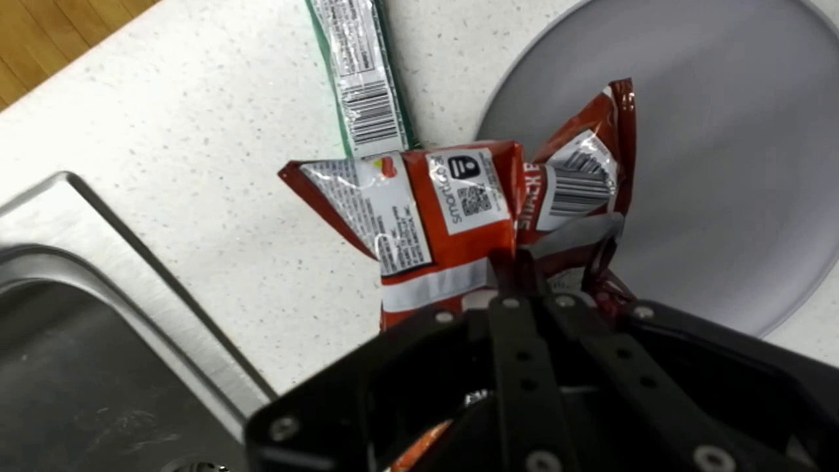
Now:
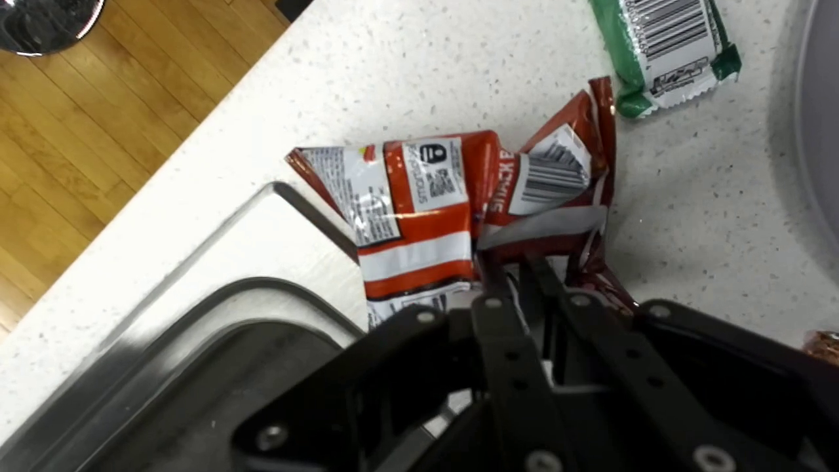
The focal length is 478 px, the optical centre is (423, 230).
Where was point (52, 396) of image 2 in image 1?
out of view
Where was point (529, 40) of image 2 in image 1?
[287, 105]
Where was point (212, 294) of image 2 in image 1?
[0, 253]
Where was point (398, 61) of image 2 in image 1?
[180, 97]
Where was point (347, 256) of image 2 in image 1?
[125, 241]
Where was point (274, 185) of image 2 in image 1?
[67, 174]
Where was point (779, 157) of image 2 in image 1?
hidden
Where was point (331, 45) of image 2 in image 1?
[125, 73]
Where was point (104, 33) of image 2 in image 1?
out of view
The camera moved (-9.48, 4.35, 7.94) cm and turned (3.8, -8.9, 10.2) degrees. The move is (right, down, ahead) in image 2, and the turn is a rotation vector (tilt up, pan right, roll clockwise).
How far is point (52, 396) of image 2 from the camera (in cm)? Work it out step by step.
In image 1: out of view, so can't triangulate
Depth by eye ≈ 27.0 cm
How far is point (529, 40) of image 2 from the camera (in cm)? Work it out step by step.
In image 1: (287, 105)
Lens distortion: small
With the camera's turn undone = (287, 105) rotated by (-3.8, 8.9, -10.2) degrees = (349, 160)
Parallax in x = 349 - 529 = -180 px
Pixels from centre = 349 - 423 = -74 px
Depth = (focal length · move right - pixels from centre · move ahead) / parallax = (478 · (-9.48) - (-74) · 7.94) / (-180) = (-4531.44 - (-587.56)) / (-180) = -3943.88 / (-180) = 21.9 cm
